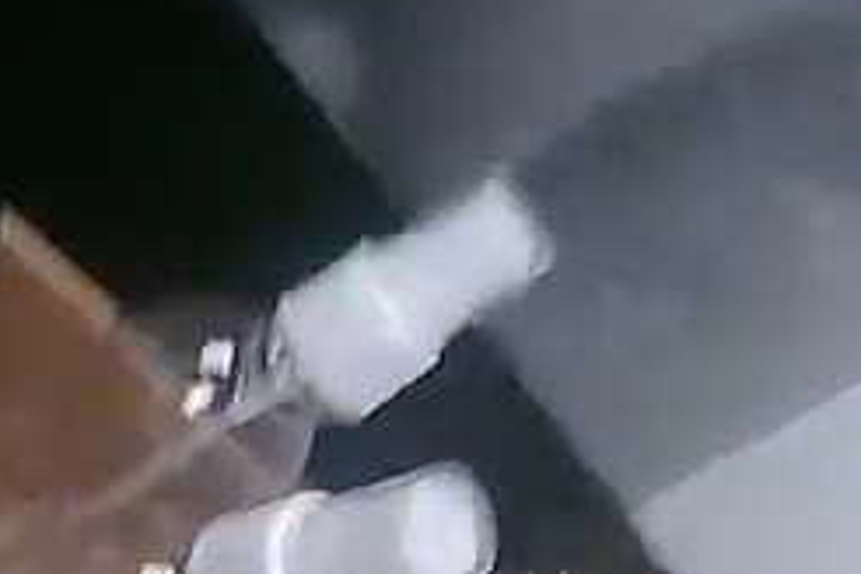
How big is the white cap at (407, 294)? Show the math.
True size: about 4.6 cm
Edge pixels: (296, 377), (527, 207)
Size in the image = sqrt((527 - 296)^2 + (377 - 207)^2) = 287 px
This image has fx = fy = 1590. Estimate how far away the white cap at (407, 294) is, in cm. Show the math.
Depth = focal length * true size / size in the image = 1590 * 4.6 / 287 = 25.5 cm
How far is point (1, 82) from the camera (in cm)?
39.6
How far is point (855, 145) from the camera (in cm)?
47.3
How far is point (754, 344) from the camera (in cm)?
56.0
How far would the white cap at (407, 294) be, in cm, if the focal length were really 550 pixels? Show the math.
Depth = focal length * true size / size in the image = 550 * 4.6 / 287 = 8.8 cm
